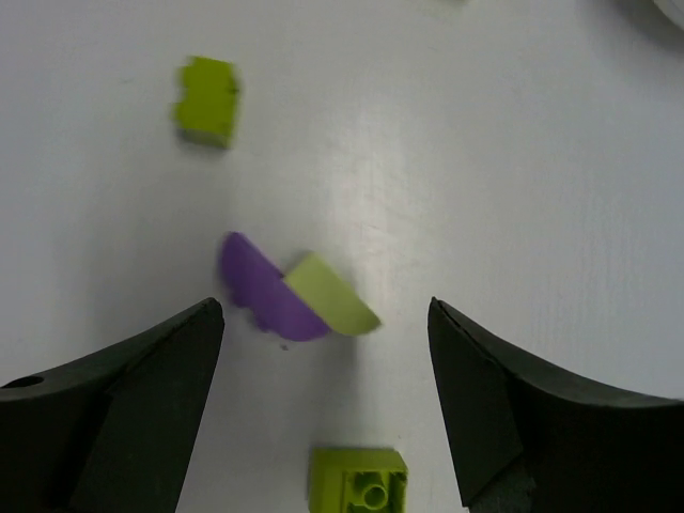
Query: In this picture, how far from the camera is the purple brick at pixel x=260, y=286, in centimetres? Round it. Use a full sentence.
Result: Looking through the camera, the purple brick at pixel x=260, y=286 is about 19 cm away.
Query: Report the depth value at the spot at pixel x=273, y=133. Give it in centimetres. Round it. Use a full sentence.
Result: Seen from the camera, the spot at pixel x=273, y=133 lies at a depth of 21 cm.
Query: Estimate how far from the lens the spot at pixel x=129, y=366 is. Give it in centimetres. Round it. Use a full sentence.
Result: The spot at pixel x=129, y=366 has a depth from the camera of 9 cm.
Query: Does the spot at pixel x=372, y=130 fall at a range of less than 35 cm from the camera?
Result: Yes
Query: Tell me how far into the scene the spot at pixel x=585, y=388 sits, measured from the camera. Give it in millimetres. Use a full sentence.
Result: Seen from the camera, the spot at pixel x=585, y=388 lies at a depth of 75 mm.
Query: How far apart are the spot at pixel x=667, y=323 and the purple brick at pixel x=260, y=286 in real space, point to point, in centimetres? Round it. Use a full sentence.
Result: The distance of the spot at pixel x=667, y=323 from the purple brick at pixel x=260, y=286 is about 24 cm.
